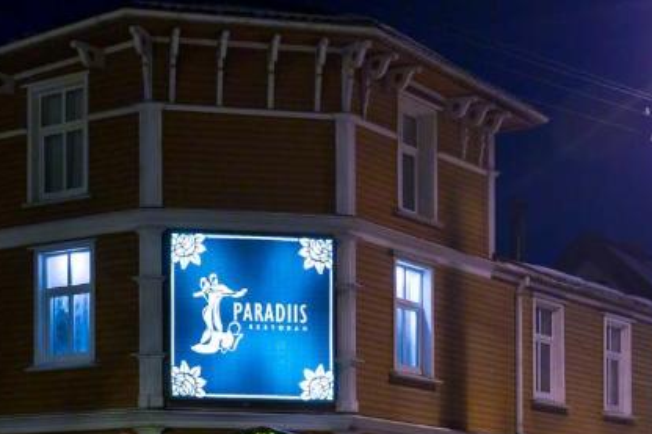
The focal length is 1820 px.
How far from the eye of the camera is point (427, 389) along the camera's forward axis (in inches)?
1101

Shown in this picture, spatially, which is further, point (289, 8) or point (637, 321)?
point (637, 321)

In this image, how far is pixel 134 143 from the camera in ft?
83.6

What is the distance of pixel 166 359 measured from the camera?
81.6 ft

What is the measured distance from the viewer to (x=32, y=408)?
26.2 metres

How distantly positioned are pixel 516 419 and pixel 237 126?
8.04 meters

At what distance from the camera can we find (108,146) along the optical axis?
84.6 feet

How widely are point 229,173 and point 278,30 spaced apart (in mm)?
2109

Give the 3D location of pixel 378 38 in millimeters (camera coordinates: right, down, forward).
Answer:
(741, -2543, 26125)

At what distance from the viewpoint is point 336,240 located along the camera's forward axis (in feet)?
84.6

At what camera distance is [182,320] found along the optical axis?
25016 mm

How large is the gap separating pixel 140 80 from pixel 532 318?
30.7 feet

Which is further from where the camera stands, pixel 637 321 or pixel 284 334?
pixel 637 321

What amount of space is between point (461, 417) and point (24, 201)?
7.78 metres

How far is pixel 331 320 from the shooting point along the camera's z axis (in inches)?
1006

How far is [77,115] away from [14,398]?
4.27 meters

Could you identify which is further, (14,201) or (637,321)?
(637,321)

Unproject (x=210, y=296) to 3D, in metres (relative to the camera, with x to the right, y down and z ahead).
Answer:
(-1.59, 1.11, 25.13)

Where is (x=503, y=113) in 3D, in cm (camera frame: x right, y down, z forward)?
(292, -170, 3030)

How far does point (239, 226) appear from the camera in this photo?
2533cm

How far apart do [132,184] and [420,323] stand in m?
5.42
